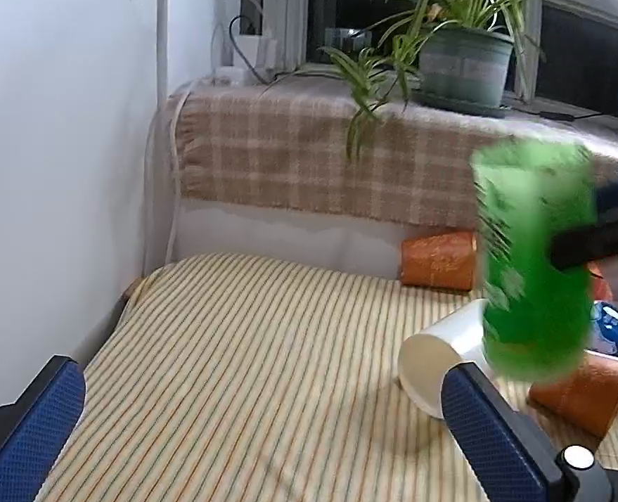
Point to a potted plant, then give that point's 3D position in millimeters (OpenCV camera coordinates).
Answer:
[462, 57], at (206, -249, 501)

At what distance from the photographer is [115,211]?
435mm

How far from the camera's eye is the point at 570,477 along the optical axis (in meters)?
0.064

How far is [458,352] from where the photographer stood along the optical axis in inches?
11.32

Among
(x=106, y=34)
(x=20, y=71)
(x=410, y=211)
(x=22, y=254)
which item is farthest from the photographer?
(x=410, y=211)

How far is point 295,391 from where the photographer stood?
33.2 centimetres

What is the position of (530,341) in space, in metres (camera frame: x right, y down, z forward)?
(0.105, 0.042, 0.181)

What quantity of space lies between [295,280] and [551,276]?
34.5cm

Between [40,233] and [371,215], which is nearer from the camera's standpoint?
[40,233]

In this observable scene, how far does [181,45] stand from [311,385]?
0.442 m

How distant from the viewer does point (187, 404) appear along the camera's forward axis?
0.307 m

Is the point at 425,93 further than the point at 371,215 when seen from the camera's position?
Yes

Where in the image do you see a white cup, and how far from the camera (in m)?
[441,359], 0.302 m

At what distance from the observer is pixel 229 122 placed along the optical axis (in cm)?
48.5

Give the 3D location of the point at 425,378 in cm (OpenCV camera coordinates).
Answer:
(9.2, 9.8, 31.8)

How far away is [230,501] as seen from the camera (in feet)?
0.769

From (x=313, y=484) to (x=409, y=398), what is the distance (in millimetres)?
116

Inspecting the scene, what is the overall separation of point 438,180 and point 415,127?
0.066 metres

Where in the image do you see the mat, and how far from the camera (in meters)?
(244, 429), 0.290 meters

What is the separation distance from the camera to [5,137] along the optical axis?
0.257 metres
